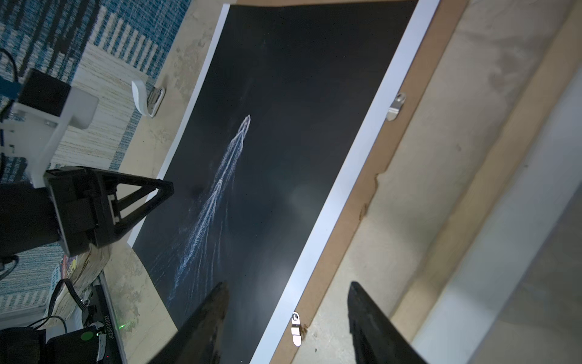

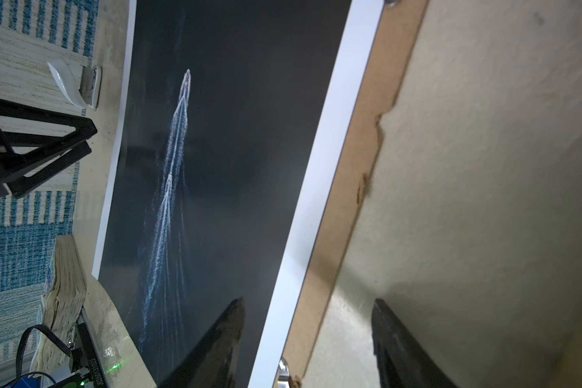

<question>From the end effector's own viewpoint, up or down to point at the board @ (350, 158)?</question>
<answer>up</answer>
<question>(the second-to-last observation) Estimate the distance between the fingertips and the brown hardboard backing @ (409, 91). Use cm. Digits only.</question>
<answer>17</answer>
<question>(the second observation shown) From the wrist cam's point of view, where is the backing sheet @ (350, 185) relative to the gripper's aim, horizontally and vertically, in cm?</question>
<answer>2 to the right, 4 up</answer>
